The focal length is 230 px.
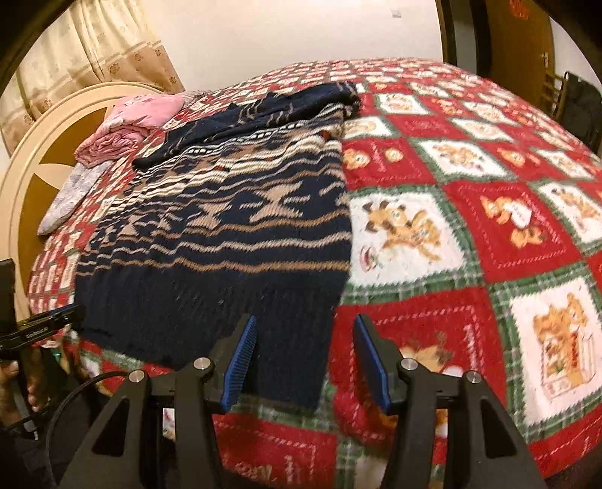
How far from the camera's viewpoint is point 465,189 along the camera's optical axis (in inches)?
5.95

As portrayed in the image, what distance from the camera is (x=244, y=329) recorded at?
102mm

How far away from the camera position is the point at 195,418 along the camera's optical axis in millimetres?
49

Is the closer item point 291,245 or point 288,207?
point 291,245

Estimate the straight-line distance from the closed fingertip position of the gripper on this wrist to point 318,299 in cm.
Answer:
1.6

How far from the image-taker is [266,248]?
0.528 ft

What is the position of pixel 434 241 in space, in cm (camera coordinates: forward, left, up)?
(13.5, -8.6, 1.2)

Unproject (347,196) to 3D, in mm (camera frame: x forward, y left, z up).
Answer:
(174, -34, 48)

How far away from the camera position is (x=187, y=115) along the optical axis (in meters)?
0.761

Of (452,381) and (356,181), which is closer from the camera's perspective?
(452,381)

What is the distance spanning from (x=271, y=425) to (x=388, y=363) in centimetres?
7.3

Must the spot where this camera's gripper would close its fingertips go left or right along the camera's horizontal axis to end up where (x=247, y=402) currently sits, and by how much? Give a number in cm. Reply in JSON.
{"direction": "left", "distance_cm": 3.2}

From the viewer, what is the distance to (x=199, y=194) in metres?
0.241

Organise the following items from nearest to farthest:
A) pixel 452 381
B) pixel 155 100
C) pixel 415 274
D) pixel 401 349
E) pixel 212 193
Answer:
1. pixel 452 381
2. pixel 401 349
3. pixel 415 274
4. pixel 212 193
5. pixel 155 100

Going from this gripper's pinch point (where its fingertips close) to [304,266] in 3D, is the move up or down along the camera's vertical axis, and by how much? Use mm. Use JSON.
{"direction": "up", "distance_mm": 32}

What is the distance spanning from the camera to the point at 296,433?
9.4 centimetres

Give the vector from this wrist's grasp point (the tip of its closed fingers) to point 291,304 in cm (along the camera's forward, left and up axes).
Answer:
(0.2, 0.8, 1.1)

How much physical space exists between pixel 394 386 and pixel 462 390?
0.088ft

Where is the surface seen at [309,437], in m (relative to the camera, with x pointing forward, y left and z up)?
(0.091, -0.003, -0.090)

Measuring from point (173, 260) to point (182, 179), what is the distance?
0.557 ft

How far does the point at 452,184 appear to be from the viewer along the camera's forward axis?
0.160m

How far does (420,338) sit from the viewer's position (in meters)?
0.104

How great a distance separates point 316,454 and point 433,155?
0.260 meters

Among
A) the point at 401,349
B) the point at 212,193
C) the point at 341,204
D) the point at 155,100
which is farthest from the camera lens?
the point at 155,100

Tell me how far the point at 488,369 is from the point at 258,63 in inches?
91.36

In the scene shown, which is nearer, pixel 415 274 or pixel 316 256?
pixel 415 274

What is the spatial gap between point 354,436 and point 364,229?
0.127 metres
